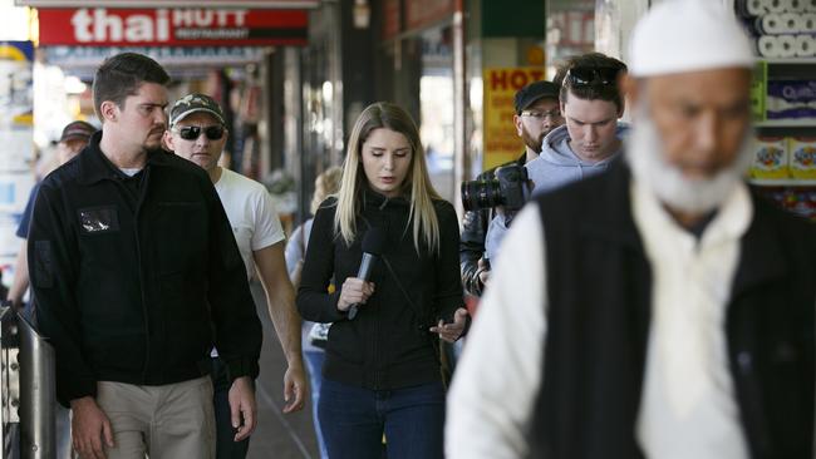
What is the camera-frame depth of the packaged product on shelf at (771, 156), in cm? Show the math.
Edges: (769, 137), (769, 180)
True size parallel to the image plane ≈ 25.0 cm
Size in the image = 180 − 137 = 43 px
Focal length ≈ 2970 px
Distance from the camera = focal length × true size / size in the image = 2970 × 25.0 / 43 = 1726.7 cm
